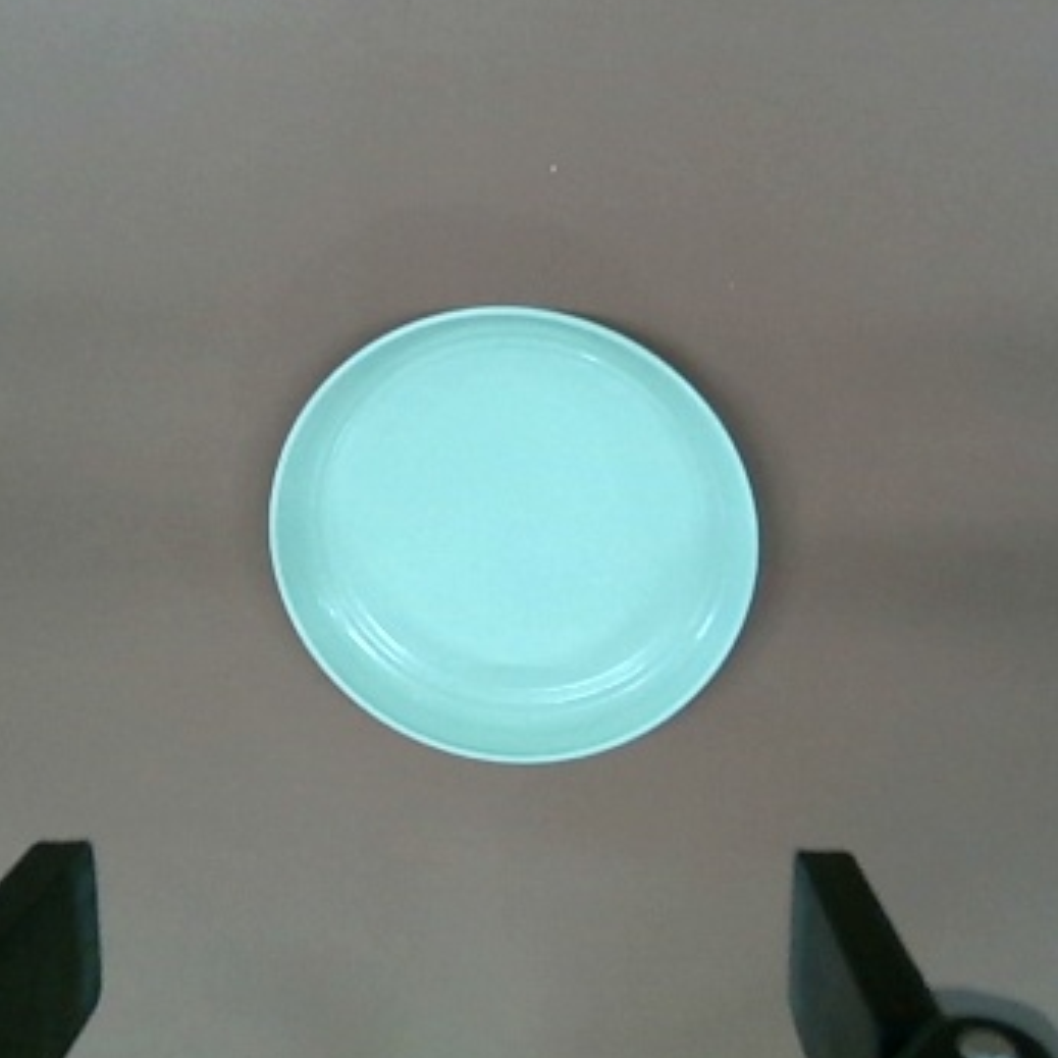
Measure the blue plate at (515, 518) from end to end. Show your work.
Actual size ≈ 19.8 cm
Endpoints: (270, 535), (756, 535)
Apparent size = 756 − 270 = 486 px
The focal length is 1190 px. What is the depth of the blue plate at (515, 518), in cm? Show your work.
Distance = focal length × actual size ÷ apparent size = 1190 × 19.8 ÷ 486 = 48.5 cm
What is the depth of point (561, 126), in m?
0.449
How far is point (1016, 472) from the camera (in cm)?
47.1
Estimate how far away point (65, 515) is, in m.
0.522
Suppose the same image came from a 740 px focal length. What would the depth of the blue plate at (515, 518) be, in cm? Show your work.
Distance = focal length × actual size ÷ apparent size = 740 × 19.8 ÷ 486 = 30.1 cm
